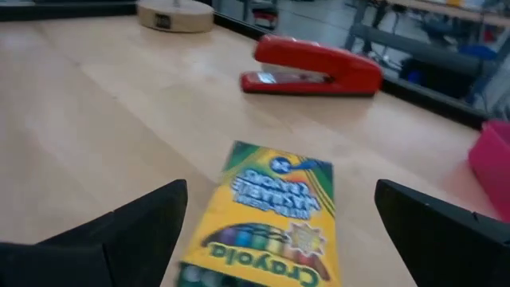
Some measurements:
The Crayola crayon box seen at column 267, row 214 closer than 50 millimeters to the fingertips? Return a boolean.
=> true
